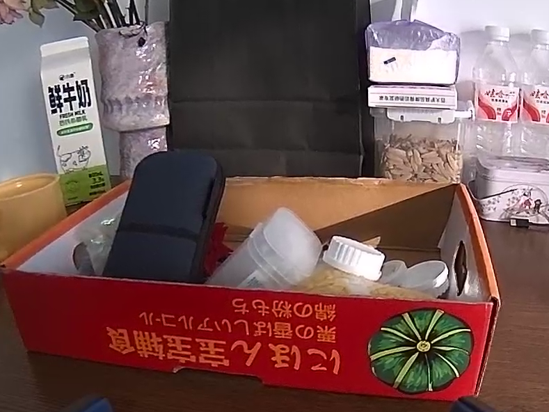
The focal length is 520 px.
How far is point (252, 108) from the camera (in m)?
0.627
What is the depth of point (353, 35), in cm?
54.0
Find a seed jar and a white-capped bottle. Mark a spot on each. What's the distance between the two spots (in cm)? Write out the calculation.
Seed jar: at (417, 145), depth ~ 57.6 cm
White-capped bottle: at (355, 260), depth ~ 33.2 cm
Difference in the image plane ~ 18.0 cm
Depth difference = 57.6 - 33.2 = 24.4 cm
Total distance = sqrt(difference in the image plane**2 + depth difference**2) = sqrt(18.0**2 + 24.4**2) = 30.3 cm
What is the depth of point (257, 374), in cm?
31.6
